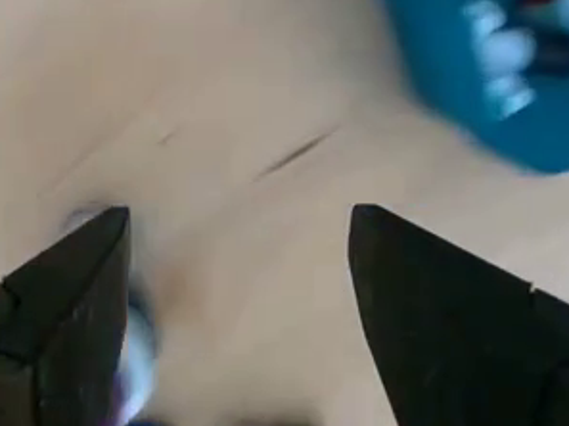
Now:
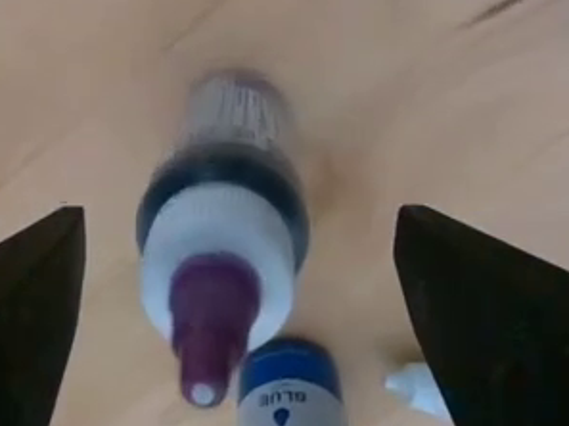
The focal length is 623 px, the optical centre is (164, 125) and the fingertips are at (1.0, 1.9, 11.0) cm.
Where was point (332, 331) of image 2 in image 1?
[180, 408]
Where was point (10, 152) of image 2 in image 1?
out of view
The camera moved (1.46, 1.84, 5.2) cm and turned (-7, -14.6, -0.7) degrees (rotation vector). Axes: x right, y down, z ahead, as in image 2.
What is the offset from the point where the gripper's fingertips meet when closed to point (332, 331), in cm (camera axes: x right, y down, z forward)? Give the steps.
Same point in image 1: (180, 408)
Lens distortion: small
Without the rotation = (180, 408) rotated by (7, 14.6, 0.7) degrees = (336, 330)
Parallax in x = 336 − 332 = 4 px, too small to triangulate
Depth ≈ 21.7 cm
Right of the camera = (x − centre x) × depth / focal length = (332 − 164) × 21.7 / 623 = 5.9 cm
Down from the camera = (y − centre y) × depth / focal length = (331 − 125) × 21.7 / 623 = 7.2 cm
Offset = (right, down, depth) − fingertips = (5.9, 7.2, 21.7) − (1.0, 1.9, 11.0) = (4.9, 5.3, 10.7) cm
Between the fingers? no
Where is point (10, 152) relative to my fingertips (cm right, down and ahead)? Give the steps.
Same point in image 1: out of view, so can't triangulate
Depth ≈ 21.6 cm
Right of the camera = (x − centre x) × depth / focal length = (10 − 164) × 21.6 / 623 = -5.3 cm
Down from the camera = (y − centre y) × depth / focal length = (152 − 125) × 21.6 / 623 = 0.9 cm
Offset = (right, down, depth) − fingertips = (-5.3, 0.9, 21.6) − (1.0, 1.9, 11.0) = (-6.3, -1.0, 10.6) cm
Between the fingers? no
